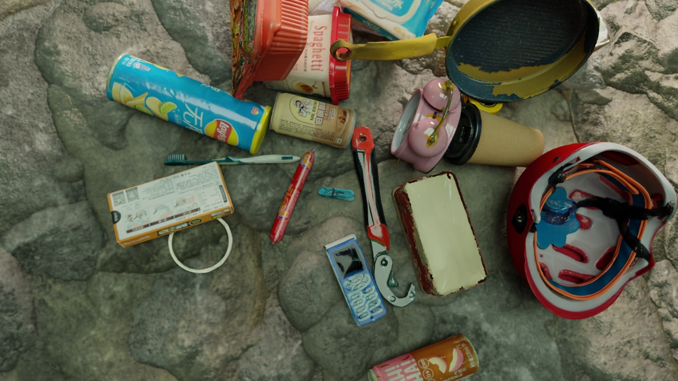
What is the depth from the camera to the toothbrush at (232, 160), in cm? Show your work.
Opposite edges: (165, 159), (300, 159)
True size across the view: about 19.4 cm
Apparent size = 300 - 165 = 135 px
Focal length: about 490 px
Depth = focal length * true size / apparent size = 490 * 19.4 / 135 = 70.4 cm
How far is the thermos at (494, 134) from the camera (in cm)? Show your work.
Opposite edges: (448, 146), (544, 146)
True size across the view: about 14.4 cm
Apparent size = 544 - 448 = 96 px
Depth = focal length * true size / apparent size = 490 * 14.4 / 96 = 73.5 cm
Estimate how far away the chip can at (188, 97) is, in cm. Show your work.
Opposite edges: (108, 73), (265, 133)
True size across the view: about 23.2 cm
Apparent size = sqrt((265 - 108)^2 + (133 - 73)^2) = 168 px
Depth = focal length * true size / apparent size = 490 * 23.2 / 168 = 67.7 cm
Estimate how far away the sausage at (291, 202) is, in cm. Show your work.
Opposite edges: (310, 150), (272, 244)
True size across the view: about 14.6 cm
Apparent size = sqrt((310 - 272)^2 + (244 - 150)^2) = 101 px
Depth = focal length * true size / apparent size = 490 * 14.6 / 101 = 70.8 cm
